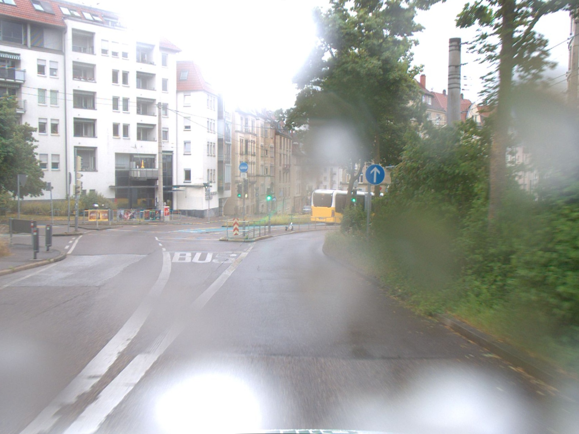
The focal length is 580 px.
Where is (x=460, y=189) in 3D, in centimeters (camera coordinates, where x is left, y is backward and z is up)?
(-312, -1067, 47)

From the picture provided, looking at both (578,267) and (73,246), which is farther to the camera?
(73,246)

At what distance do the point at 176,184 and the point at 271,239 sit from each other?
3964 centimetres

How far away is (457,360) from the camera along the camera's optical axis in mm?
6358

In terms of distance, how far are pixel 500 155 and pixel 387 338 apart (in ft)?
12.0

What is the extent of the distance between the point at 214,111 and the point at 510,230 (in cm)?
6807

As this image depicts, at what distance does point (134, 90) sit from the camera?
6501cm

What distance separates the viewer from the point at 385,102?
63.7 ft

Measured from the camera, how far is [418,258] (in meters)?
12.8

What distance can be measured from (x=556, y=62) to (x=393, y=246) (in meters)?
6.53

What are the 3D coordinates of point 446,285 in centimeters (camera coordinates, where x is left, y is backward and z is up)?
(-253, -951, -106)

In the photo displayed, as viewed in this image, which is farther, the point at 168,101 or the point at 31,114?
the point at 168,101

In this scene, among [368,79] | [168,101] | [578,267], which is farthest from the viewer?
[168,101]

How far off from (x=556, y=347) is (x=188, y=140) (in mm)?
67171

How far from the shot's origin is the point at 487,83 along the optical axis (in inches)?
356

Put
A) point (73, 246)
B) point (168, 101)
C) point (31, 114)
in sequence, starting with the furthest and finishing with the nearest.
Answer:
1. point (168, 101)
2. point (31, 114)
3. point (73, 246)

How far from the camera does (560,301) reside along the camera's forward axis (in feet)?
19.8

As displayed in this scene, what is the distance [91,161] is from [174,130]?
11.3 m

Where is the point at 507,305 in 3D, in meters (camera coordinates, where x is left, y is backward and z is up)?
(-3.10, -8.37, -1.20)

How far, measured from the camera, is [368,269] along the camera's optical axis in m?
15.2

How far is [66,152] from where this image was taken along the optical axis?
2364 inches

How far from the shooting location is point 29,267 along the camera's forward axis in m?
16.3

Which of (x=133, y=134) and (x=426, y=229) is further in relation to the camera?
(x=133, y=134)
